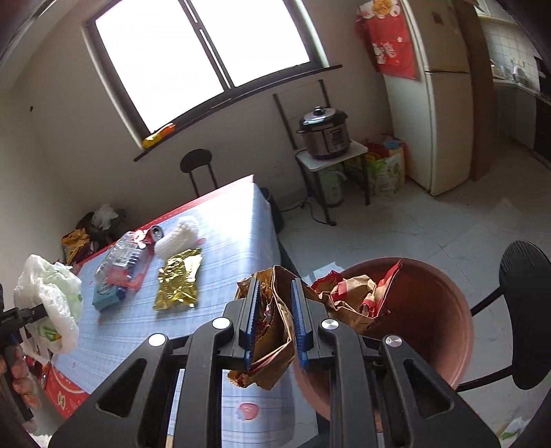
The distance from the camera to pixel x=377, y=148 is 1.34 m.
In this image, the depth of pixel x=253, y=126 is roughly 1.29 m.
The distance between the lens and pixel x=148, y=170 is 1.28 m.
The camera sees pixel x=315, y=90 at a depth of 1.20 m.
